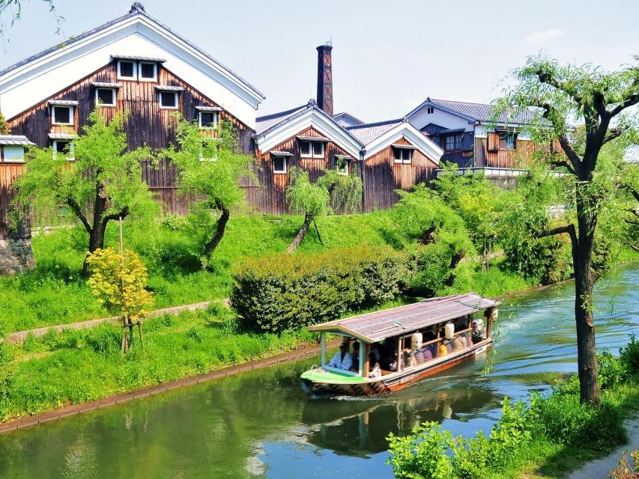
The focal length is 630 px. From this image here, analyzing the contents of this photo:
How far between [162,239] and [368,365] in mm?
10794

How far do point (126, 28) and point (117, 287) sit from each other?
44.2 feet

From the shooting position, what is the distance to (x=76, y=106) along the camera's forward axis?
992 inches

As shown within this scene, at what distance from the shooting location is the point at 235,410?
1595 centimetres

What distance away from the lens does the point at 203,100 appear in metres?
28.1

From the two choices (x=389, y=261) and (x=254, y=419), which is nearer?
(x=254, y=419)

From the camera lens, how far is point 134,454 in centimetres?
1345

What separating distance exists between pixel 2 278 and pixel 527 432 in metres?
16.3

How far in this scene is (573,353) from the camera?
773 inches

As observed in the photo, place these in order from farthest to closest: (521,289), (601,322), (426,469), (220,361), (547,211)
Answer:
1. (521,289)
2. (601,322)
3. (220,361)
4. (547,211)
5. (426,469)

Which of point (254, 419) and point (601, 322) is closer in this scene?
point (254, 419)

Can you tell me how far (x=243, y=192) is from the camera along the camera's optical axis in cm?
2370

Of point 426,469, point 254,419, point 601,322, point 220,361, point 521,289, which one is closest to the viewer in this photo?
point 426,469

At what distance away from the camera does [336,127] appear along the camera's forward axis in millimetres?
31828

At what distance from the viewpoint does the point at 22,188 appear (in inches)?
755

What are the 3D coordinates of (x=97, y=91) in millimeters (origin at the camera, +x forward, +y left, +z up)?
(25609, 9029, 6004)

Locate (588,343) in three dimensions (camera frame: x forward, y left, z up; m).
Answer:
(12.05, -5.14, -1.98)

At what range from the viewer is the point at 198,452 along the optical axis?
44.4ft

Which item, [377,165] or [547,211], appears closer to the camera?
[547,211]

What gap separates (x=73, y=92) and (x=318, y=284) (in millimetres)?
12832

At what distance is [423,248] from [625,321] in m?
8.18

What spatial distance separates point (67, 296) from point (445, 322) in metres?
11.9

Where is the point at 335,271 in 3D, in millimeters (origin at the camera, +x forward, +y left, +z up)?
(21984, -574, -1109)
